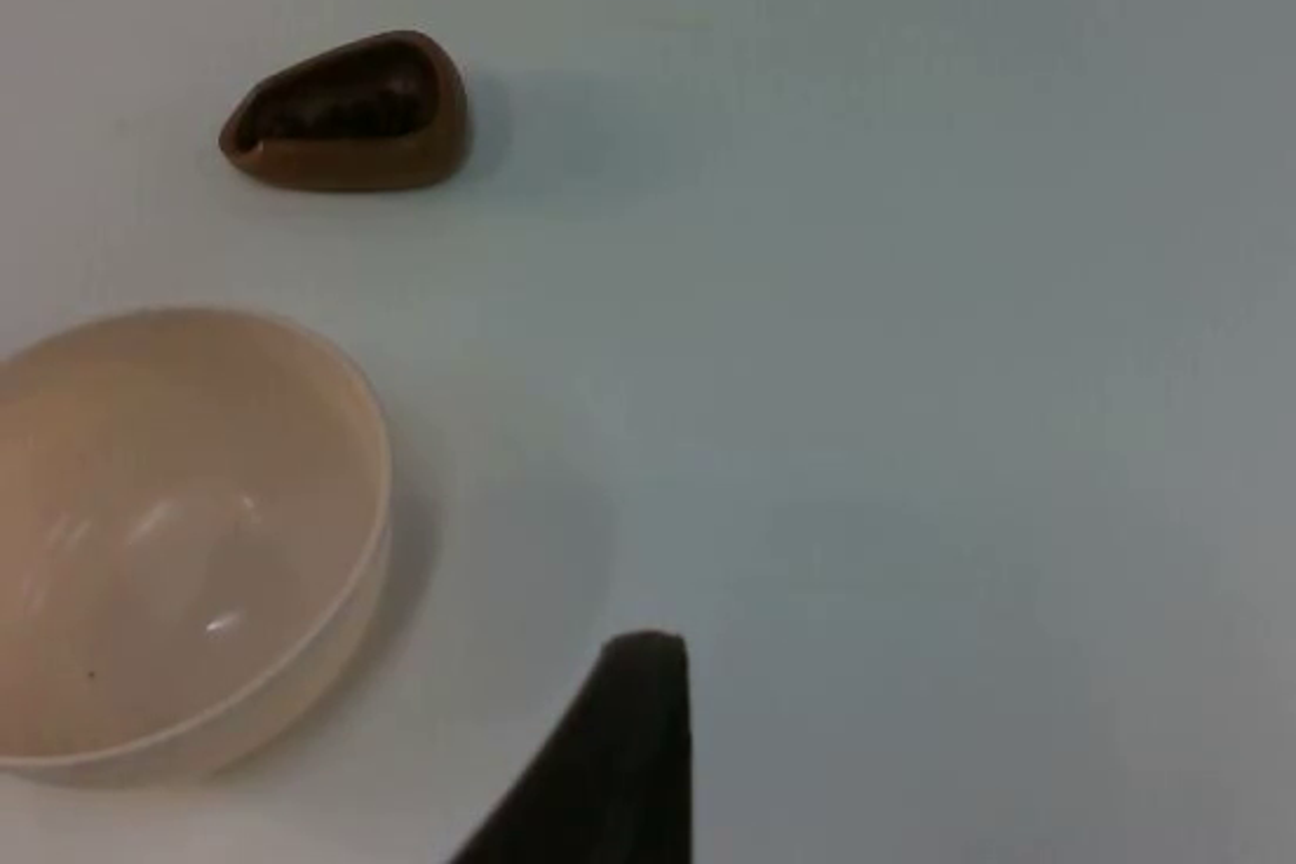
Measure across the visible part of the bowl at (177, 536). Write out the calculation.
Real size ≈ 13.8 cm
Edge pixels: (196, 308), (196, 775)
Size in pixels = 775 - 308 = 467 px
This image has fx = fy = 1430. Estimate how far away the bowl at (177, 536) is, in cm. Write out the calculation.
Depth = focal length × real size / size in pixels = 1430 × 13.8 / 467 = 42.3 cm
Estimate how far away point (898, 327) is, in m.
0.508
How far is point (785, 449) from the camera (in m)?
0.475
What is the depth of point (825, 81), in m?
0.599
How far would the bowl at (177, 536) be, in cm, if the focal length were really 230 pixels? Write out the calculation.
Depth = focal length × real size / size in pixels = 230 × 13.8 / 467 = 6.8 cm
